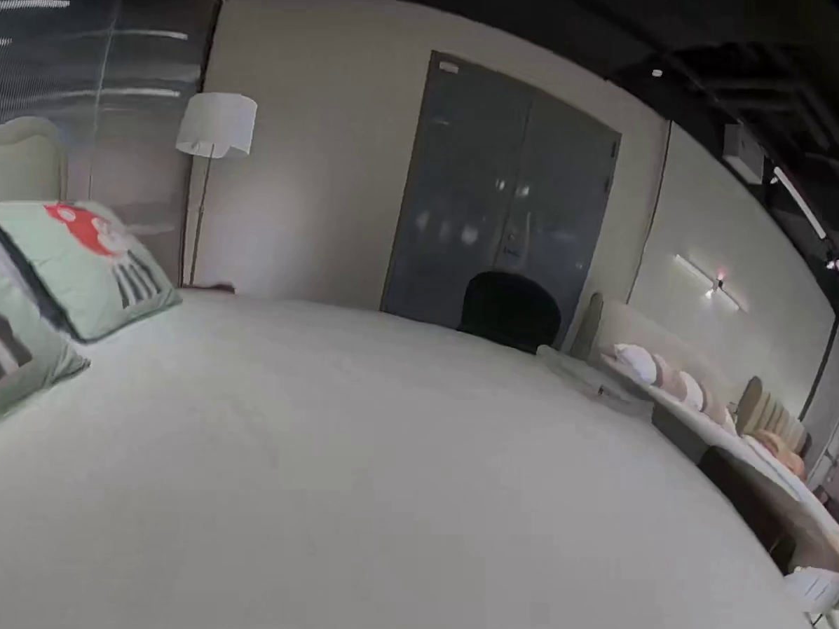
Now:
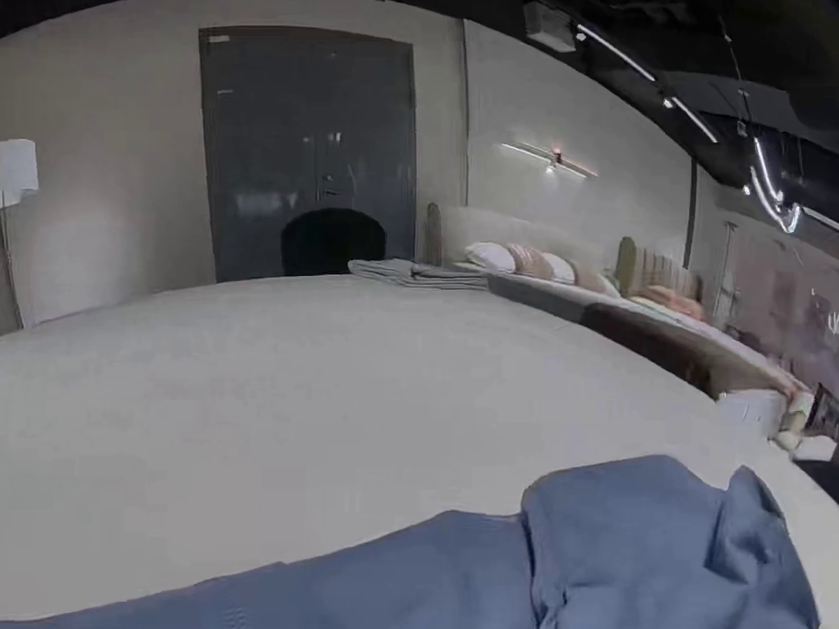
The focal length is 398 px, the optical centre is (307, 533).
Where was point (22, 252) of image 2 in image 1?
[204, 210]
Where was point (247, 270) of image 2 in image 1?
[413, 301]
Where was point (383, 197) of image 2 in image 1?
[555, 272]
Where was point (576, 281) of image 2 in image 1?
[703, 408]
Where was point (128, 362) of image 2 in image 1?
[434, 429]
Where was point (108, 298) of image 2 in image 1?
[276, 282]
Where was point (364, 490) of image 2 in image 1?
out of view
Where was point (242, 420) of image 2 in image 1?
[573, 555]
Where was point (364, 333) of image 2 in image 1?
[600, 474]
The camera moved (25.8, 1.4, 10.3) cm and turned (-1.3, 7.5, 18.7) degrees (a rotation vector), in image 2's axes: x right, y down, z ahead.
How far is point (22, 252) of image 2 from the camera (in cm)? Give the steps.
Match in image 1: (204, 210)
Lens distortion: too large to triangulate
Depth ≈ 166.8 cm
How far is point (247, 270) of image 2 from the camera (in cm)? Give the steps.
Match in image 1: (413, 301)
Lens distortion: too large to triangulate
Depth ≈ 226.3 cm
